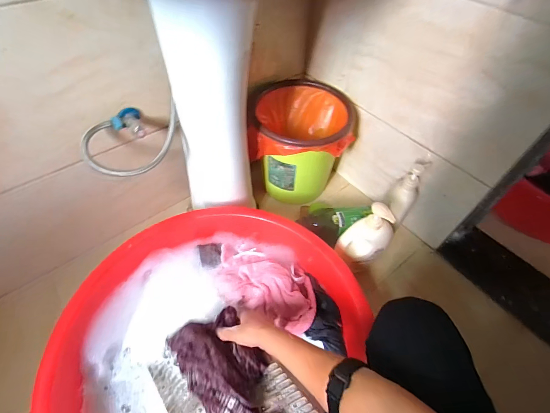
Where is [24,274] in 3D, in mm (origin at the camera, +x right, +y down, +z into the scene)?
(-631, 171, 749)

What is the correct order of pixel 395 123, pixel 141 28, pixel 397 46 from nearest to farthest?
pixel 141 28 → pixel 397 46 → pixel 395 123

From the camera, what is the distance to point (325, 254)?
25.49 inches

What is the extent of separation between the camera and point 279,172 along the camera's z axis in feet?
2.707

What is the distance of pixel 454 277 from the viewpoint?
83.8cm

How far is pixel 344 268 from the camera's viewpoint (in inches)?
24.38

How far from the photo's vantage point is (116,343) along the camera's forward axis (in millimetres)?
594

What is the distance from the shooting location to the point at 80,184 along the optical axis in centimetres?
69.5

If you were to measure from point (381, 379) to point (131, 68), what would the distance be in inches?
27.31

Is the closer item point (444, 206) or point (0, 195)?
point (0, 195)

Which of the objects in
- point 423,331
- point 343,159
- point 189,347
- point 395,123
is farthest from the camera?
point 343,159

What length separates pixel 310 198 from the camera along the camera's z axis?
0.952m

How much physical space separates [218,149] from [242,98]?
5.40 inches

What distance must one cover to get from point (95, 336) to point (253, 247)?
37.0 cm

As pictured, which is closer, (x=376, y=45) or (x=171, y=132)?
(x=171, y=132)

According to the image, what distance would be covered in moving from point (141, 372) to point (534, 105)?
87.6cm

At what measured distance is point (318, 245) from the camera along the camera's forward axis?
2.157 feet

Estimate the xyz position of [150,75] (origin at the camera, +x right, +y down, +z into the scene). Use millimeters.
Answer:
(-269, -283, 642)

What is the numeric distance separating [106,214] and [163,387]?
18.33 inches

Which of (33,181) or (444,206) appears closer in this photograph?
(33,181)

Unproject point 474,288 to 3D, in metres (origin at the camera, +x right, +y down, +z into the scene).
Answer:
(0.545, 0.224, 0.812)

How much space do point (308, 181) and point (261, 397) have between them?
56.5cm

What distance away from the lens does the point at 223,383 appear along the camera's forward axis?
473mm
